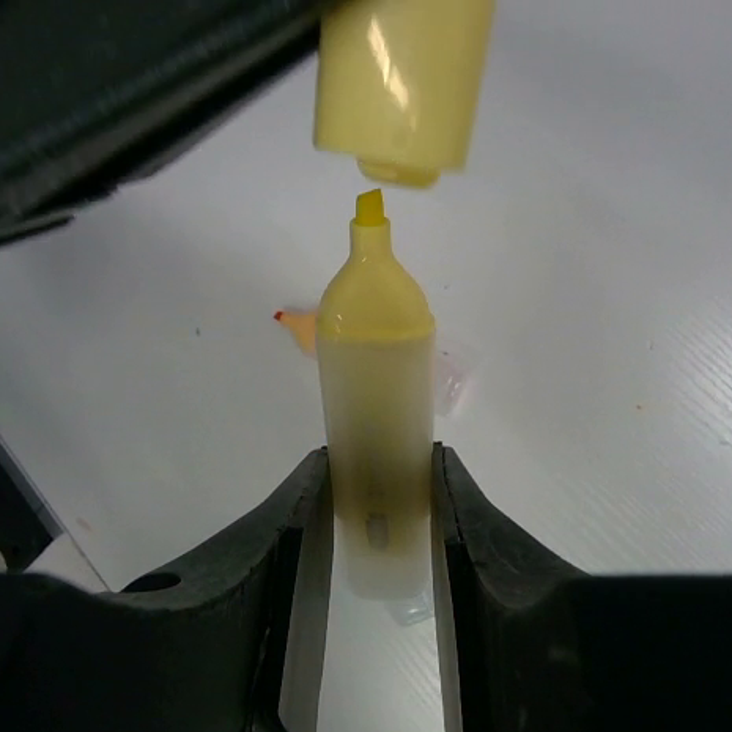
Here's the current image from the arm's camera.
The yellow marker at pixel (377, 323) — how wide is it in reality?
2.2cm
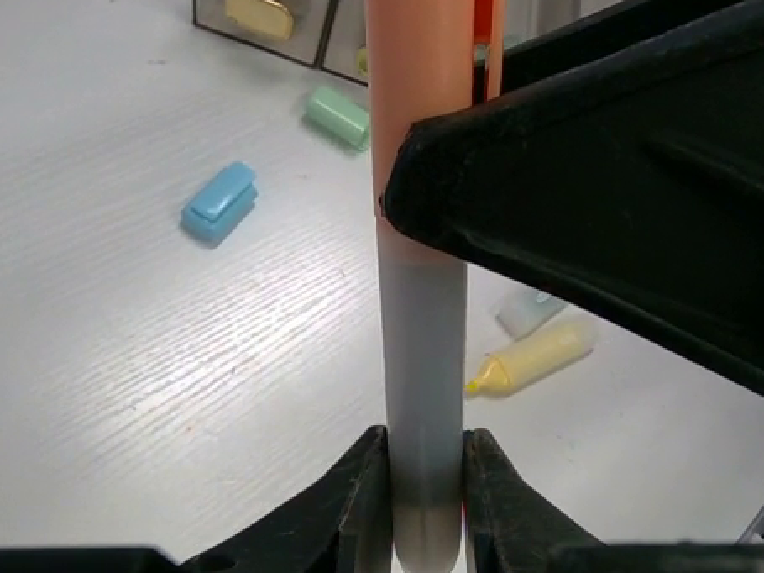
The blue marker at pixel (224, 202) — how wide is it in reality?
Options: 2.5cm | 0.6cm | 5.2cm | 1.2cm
2.5cm
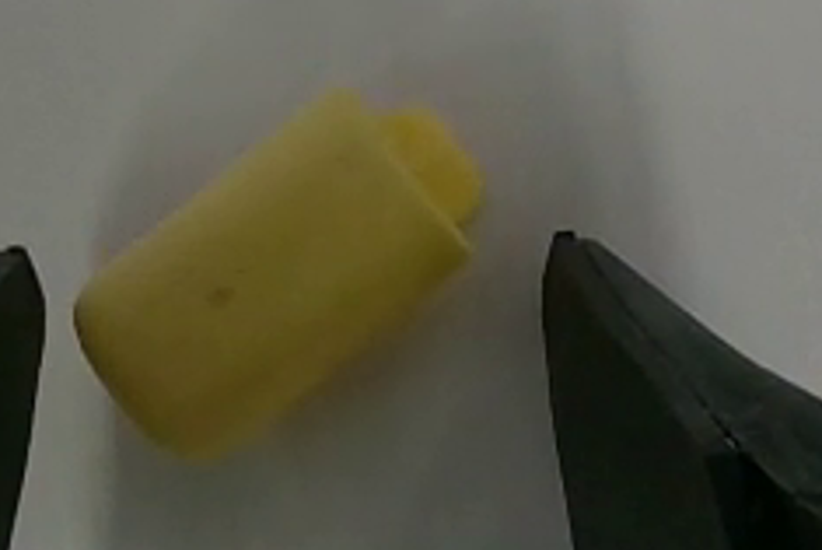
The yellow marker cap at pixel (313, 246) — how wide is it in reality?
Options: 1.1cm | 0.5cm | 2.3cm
2.3cm
